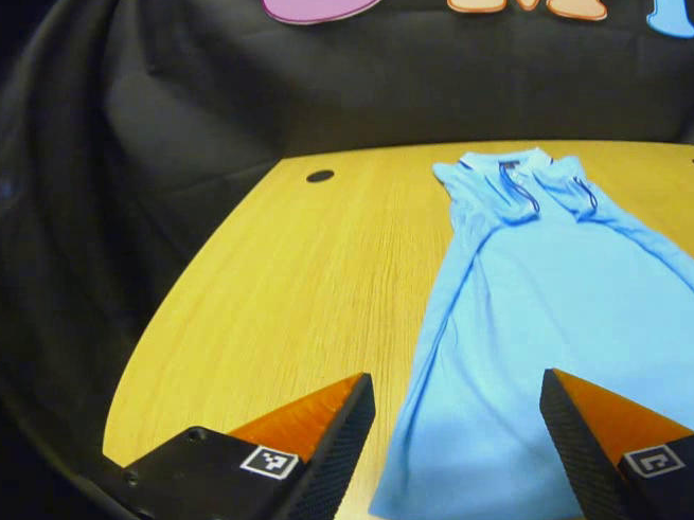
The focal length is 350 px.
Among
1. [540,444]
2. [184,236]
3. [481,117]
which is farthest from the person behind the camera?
[184,236]

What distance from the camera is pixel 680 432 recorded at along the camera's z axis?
52 mm

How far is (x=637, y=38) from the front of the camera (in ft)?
1.14

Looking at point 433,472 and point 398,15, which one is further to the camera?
point 398,15

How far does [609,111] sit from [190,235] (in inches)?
41.55

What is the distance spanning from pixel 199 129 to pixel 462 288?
0.69 metres

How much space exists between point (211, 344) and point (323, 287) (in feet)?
0.47

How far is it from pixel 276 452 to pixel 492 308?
0.821 ft

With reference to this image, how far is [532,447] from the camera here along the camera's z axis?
171 mm

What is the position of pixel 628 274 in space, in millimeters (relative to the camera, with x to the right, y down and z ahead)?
(279, 22, 254)

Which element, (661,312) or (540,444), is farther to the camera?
(661,312)

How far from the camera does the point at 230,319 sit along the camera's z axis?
0.35m

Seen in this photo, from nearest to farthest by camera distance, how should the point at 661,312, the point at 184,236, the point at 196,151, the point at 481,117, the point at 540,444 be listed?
the point at 540,444 → the point at 661,312 → the point at 481,117 → the point at 196,151 → the point at 184,236

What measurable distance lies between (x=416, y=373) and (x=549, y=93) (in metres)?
0.64

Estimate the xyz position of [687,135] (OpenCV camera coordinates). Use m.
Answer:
(0.805, -0.360, 0.456)

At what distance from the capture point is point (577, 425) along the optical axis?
0.08 meters

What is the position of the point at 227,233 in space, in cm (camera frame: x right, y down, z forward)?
(-19.5, -4.3, 51.9)

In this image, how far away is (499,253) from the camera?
1.095 feet

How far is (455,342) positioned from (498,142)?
558 mm

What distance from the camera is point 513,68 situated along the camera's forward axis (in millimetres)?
492

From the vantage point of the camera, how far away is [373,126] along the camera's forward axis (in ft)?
2.16

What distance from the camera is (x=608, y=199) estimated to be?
356 mm
